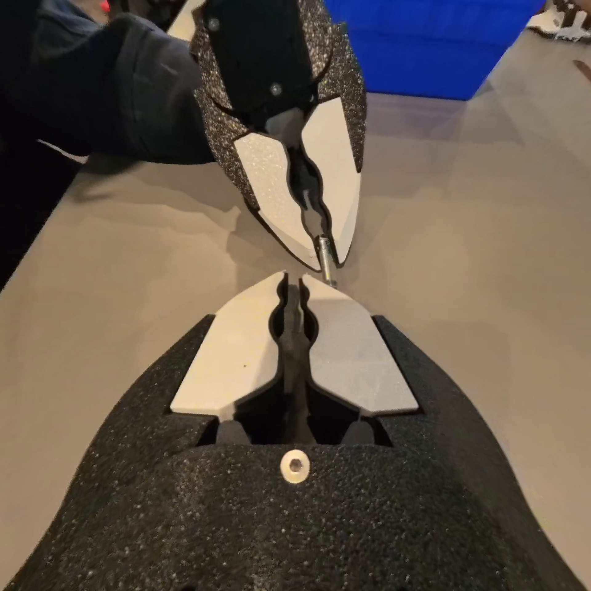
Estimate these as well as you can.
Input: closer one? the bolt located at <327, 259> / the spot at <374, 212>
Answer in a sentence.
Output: Weighing the bolt located at <327, 259> against the spot at <374, 212> for camera distance, the nearer is the bolt located at <327, 259>.
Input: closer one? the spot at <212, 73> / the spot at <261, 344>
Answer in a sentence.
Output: Weighing the spot at <212, 73> against the spot at <261, 344> for camera distance, the nearer is the spot at <261, 344>.
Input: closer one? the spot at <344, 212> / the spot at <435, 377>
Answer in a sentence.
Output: Weighing the spot at <344, 212> against the spot at <435, 377> for camera distance, the nearer is the spot at <435, 377>.
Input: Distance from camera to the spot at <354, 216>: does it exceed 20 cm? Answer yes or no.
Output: No.
